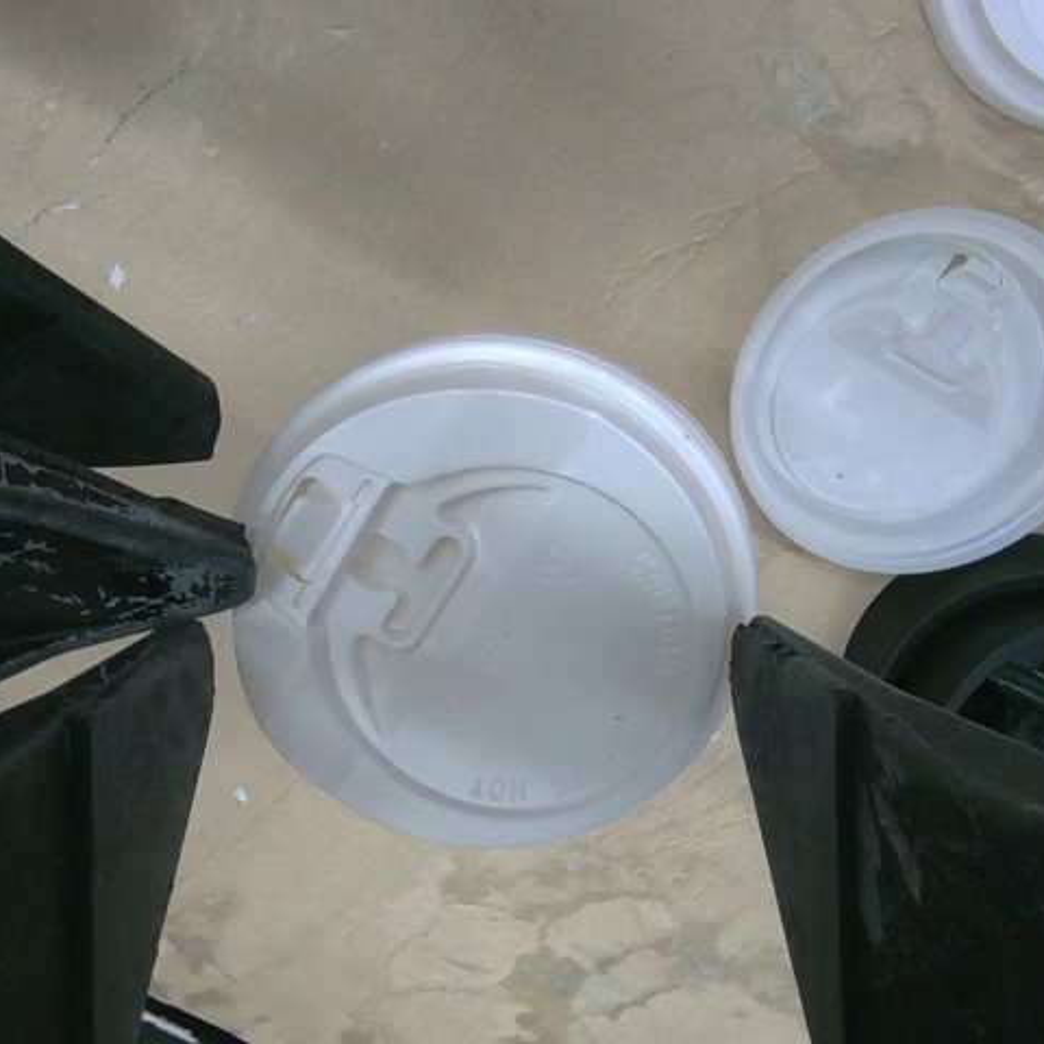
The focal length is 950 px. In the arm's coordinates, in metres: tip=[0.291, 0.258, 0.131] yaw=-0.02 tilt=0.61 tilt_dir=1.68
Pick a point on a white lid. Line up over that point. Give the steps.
White lid: at (492, 510)
Where the gripper would land: (471, 631)
Gap right in the image ~ 0.004 m
Gap up in the image ~ 0.021 m
Image right, in the arm's axes = (cos(yaw), sin(yaw)) = (cos(-0.02), sin(-0.02)) = (1.000, -0.020)
Image up, in the arm's axes = (-sin(yaw), cos(yaw)) = (0.020, 1.000)
Move = gap right * image right + gap up * image up = 0.004 * (1.000, -0.020) + 0.021 * (0.020, 1.000) = (0.004, 0.021) m
Target = tip + move = (0.291, 0.258) + (0.004, 0.021) = (0.295, 0.279) m
Distance to move = sqrt(0.004**2 + 0.021**2) = 0.021 m
Lined up before moving (within 0.02 m)? 0.021 >= 0.02, so no
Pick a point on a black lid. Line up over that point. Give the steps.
Black lid: at (1029, 640)
Where the gripper would land: (471, 631)
Gap right in the image ~ 0.128 m
Gap up in the image ~ -0.031 m
Image right, in the arm's axes = (cos(yaw), sin(yaw)) = (cos(-0.02), sin(-0.02)) = (1.000, -0.020)
Image up, in the arm's axes = (-sin(yaw), cos(yaw)) = (0.020, 1.000)
Move = gap right * image right + gap up * image up = 0.128 * (1.000, -0.020) + (-0.031) * (0.020, 1.000) = (0.127, -0.034) m
Target = tip + move = (0.291, 0.258) + (0.127, -0.034) = (0.418, 0.224) m
Distance to move = sqrt(0.127**2 + (-0.034)**2) = 0.131 m
Lined up before moving (within 0.02 m)? 0.131 >= 0.02, so no
